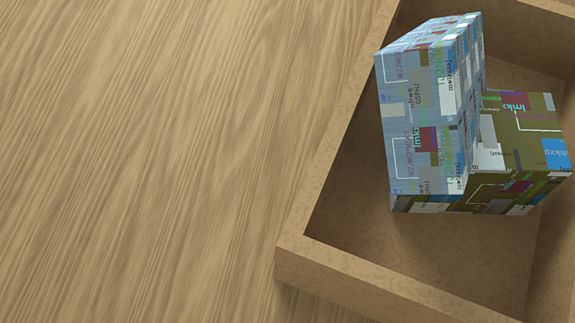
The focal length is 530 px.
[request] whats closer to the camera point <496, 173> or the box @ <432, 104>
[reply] I'd say the box @ <432, 104>.
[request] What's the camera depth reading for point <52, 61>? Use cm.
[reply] It's about 49.5 cm away.
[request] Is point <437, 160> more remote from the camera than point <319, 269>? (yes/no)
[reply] No.
